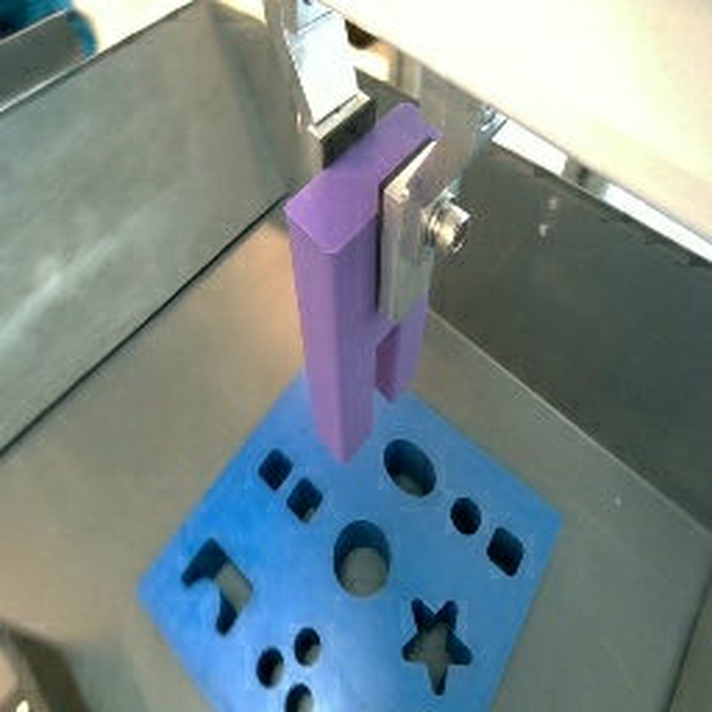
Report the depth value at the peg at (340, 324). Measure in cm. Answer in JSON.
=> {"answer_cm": 13.7}
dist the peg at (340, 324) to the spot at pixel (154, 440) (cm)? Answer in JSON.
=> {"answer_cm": 35.0}
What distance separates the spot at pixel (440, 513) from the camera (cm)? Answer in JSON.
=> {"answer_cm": 32.8}
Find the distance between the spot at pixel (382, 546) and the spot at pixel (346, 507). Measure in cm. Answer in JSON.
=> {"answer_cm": 3.7}
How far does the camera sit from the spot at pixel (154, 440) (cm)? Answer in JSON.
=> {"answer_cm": 42.4}
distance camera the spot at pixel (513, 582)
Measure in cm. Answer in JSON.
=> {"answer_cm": 30.3}
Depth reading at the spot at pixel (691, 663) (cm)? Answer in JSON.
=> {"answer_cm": 31.1}
